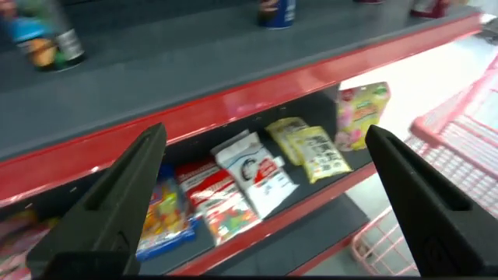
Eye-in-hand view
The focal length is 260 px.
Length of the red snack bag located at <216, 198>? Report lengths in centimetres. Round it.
16 centimetres

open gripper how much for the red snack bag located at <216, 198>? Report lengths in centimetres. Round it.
11 centimetres

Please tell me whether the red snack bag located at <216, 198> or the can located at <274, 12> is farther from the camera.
the red snack bag

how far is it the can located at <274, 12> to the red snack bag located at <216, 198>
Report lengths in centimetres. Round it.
43 centimetres

